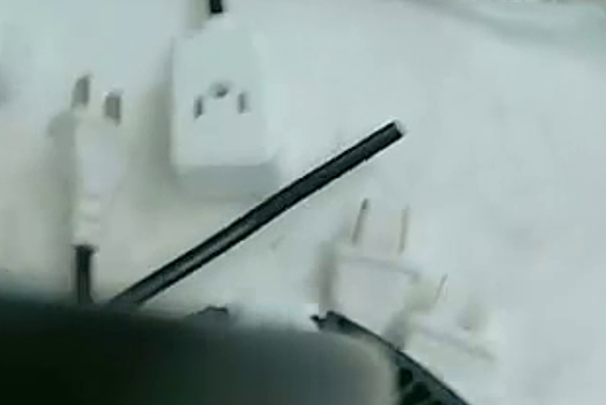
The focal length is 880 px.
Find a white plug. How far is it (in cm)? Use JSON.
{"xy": [223, 151], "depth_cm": 23.5}
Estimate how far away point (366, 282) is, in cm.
22.1
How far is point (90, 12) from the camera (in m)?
0.29
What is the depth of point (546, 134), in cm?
25.6
